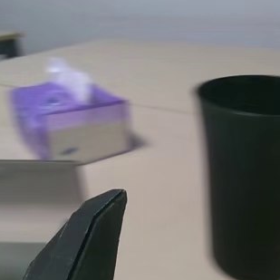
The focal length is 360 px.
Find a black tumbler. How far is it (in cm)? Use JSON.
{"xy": [263, 177], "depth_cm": 18.1}
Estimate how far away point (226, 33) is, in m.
1.425
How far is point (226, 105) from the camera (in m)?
0.229
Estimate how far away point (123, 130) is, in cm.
39.3
